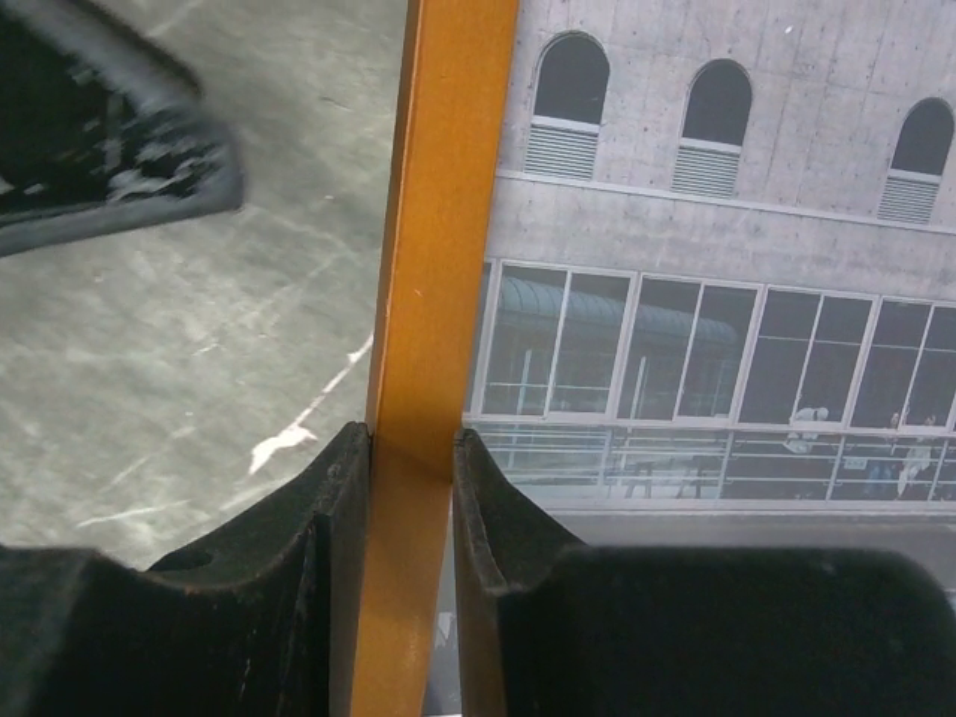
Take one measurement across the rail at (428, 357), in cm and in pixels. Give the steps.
Real span ~ 2.1 cm
Edge pixels: (374, 351), (470, 362)
Span in pixels = sqrt((470 - 374)**2 + (362 - 351)**2) = 97 px
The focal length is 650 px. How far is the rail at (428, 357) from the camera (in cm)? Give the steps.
Depth = focal length * real span / span in pixels = 650 * 2.1 / 97 = 14.1 cm
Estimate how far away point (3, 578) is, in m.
0.033
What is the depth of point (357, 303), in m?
0.253
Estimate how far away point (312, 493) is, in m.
0.100
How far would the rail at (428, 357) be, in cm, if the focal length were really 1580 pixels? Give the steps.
Depth = focal length * real span / span in pixels = 1580 * 2.1 / 97 = 34.2 cm
